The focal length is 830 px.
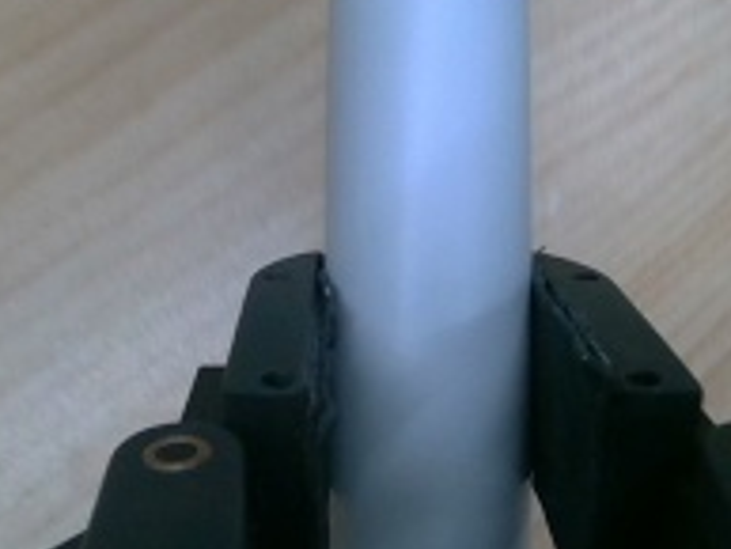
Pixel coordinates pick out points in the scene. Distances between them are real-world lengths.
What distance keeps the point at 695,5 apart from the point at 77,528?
5.87 inches

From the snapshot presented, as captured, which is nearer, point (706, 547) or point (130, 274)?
point (706, 547)

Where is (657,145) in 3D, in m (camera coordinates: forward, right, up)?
(0.155, 0.054, 0.024)

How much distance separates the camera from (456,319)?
0.093 meters

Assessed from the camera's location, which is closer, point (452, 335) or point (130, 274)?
point (452, 335)

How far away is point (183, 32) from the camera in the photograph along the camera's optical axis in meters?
0.155

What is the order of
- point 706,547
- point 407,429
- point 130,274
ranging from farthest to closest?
point 130,274
point 407,429
point 706,547

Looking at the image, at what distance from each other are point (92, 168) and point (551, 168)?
8.4 cm

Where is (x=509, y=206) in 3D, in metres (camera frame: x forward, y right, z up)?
(0.096, 0.017, 0.008)

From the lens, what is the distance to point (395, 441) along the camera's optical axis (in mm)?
92

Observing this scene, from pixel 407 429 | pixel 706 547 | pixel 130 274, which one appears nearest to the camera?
pixel 706 547

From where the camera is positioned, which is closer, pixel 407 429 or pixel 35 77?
pixel 407 429

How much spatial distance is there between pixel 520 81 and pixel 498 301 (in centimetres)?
2.7

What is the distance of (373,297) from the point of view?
0.094 metres

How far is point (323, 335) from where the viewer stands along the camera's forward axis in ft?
0.304

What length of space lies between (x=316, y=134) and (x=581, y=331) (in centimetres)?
8.0

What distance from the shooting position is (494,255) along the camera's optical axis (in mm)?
95

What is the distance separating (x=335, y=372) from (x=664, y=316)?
78 millimetres

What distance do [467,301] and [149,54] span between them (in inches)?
3.62

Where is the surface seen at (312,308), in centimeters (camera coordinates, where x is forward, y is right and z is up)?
(9.1, -0.6, -0.4)

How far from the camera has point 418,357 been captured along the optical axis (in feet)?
0.303

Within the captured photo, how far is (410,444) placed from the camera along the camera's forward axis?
0.092m

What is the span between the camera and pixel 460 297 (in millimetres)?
93
